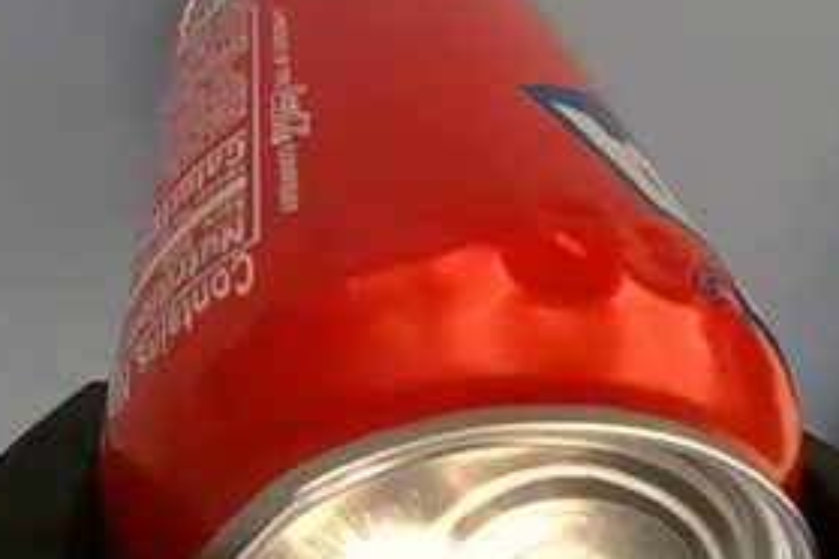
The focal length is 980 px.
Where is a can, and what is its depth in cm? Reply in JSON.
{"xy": [449, 455], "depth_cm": 6.6}
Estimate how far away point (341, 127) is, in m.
0.089
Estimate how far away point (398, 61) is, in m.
0.099
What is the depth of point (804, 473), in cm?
8.6
